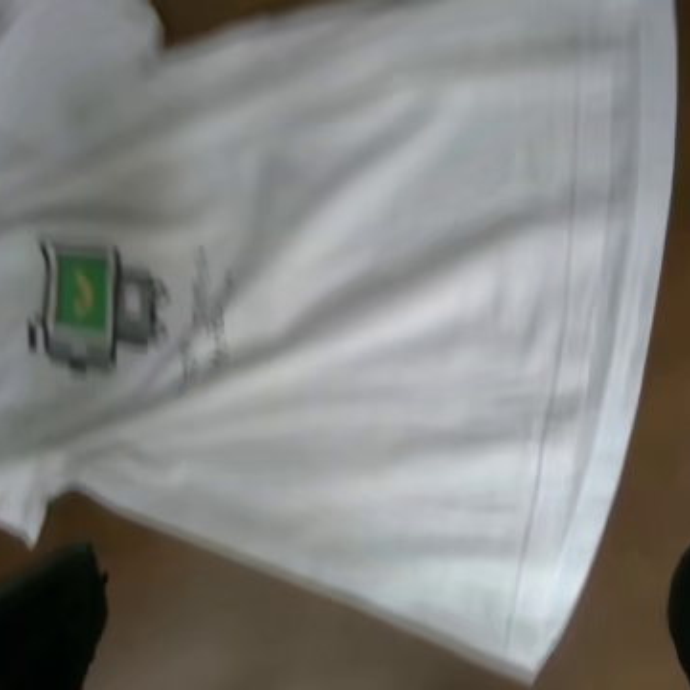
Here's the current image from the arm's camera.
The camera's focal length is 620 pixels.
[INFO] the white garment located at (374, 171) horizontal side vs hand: left
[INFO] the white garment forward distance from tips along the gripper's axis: 360 mm
